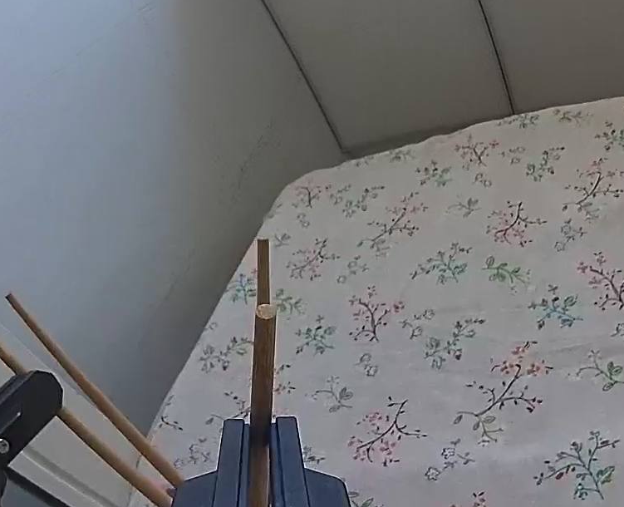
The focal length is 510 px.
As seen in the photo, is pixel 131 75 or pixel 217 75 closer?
pixel 131 75

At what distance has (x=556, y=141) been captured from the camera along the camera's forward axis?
1.568 ft

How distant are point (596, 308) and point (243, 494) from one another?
0.334m

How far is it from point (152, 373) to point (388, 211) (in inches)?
13.32

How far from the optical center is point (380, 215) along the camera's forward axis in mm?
522

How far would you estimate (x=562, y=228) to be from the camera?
1.331 feet

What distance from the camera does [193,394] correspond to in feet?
1.388

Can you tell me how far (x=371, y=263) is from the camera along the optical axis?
1.568 ft

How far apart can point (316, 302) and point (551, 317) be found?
8.33 inches

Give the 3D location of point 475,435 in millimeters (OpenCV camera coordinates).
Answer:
(111, 118, 312)

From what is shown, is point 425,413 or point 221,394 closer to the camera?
point 425,413

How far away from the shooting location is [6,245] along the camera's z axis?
0.433 m

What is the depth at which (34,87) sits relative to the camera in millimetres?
482

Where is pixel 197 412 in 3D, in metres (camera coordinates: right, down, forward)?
(-0.097, 0.135, 0.411)

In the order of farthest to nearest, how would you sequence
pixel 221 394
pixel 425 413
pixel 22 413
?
pixel 221 394 → pixel 425 413 → pixel 22 413

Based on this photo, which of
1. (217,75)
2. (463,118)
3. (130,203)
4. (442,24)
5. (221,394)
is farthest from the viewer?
(463,118)

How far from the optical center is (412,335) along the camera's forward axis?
398 millimetres

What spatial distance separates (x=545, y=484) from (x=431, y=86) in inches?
34.81

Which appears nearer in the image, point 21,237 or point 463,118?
point 21,237

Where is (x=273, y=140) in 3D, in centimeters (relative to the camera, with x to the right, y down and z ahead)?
(-6.8, -20.8, 92.4)

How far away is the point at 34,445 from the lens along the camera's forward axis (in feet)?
0.996

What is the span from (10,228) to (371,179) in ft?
1.279

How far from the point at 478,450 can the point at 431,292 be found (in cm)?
15.1
